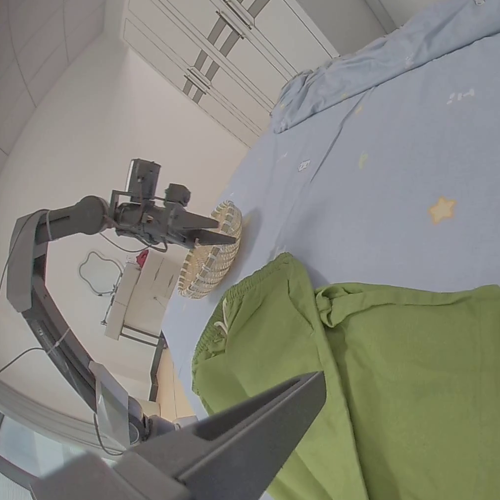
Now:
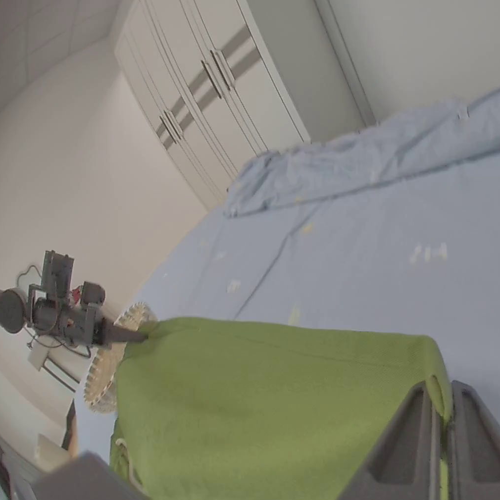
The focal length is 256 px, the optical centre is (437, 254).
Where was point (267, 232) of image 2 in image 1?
[322, 125]
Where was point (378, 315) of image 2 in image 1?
[427, 137]
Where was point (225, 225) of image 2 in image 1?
[278, 139]
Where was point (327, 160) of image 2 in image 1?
[364, 60]
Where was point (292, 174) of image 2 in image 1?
[333, 79]
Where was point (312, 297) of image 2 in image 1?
[374, 144]
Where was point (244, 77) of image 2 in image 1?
[263, 13]
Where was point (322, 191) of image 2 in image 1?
[364, 84]
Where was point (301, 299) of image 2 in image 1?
[365, 148]
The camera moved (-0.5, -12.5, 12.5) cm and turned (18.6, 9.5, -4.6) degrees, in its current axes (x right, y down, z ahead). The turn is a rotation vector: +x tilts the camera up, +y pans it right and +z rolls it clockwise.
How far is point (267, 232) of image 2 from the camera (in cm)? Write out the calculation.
Same point in image 1: (322, 125)
Lens distortion: too large to triangulate
Depth: about 54.3 cm
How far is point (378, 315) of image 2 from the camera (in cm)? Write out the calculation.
Same point in image 1: (427, 137)
Lens distortion: too large to triangulate
Depth: about 28.1 cm
